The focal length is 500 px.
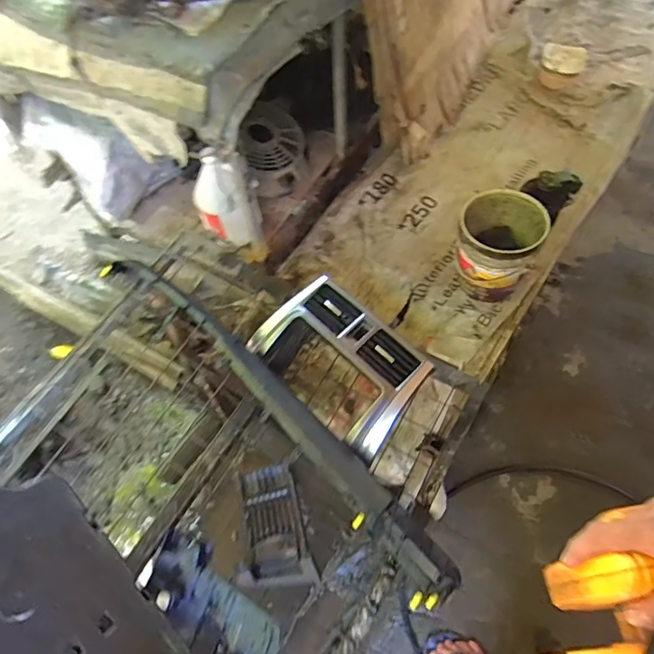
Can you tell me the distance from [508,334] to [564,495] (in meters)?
0.461

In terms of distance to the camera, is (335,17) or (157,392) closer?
(335,17)

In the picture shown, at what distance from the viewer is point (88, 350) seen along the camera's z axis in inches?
37.24

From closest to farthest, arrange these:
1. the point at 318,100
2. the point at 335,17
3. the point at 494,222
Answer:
the point at 335,17 → the point at 494,222 → the point at 318,100

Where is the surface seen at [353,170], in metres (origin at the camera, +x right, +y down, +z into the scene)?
(0.105, -0.627, 2.003)

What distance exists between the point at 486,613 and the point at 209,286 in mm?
1298

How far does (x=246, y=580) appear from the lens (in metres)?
0.736

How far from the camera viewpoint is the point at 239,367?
0.818m

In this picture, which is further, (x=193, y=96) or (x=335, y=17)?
(x=335, y=17)

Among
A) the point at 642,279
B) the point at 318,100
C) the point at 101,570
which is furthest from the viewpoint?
the point at 642,279

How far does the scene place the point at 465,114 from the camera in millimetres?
1575

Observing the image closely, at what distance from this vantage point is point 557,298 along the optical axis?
161.9 cm

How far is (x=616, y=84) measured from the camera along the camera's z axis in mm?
1601

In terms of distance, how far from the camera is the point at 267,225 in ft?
4.557

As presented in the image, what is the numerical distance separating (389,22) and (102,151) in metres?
0.775

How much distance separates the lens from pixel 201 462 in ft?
2.803

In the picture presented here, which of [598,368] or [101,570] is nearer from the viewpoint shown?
[101,570]

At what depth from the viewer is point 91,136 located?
125.4 centimetres

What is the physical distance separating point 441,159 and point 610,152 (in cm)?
50.0

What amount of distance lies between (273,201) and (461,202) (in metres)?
0.524

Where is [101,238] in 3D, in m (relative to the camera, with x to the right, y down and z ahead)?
(-0.801, -0.315, 1.782)

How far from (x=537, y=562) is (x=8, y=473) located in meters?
1.527

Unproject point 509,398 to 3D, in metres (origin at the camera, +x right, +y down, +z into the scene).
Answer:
(0.540, 0.212, 1.479)
